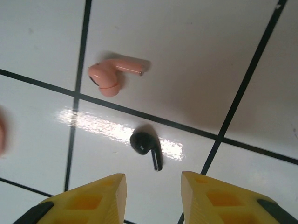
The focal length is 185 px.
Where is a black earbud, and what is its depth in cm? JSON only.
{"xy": [147, 146], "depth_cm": 12.1}
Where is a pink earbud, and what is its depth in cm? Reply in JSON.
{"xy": [112, 77], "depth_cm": 10.7}
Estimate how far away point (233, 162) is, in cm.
12.4
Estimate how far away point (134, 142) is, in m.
0.124
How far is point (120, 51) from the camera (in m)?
0.111
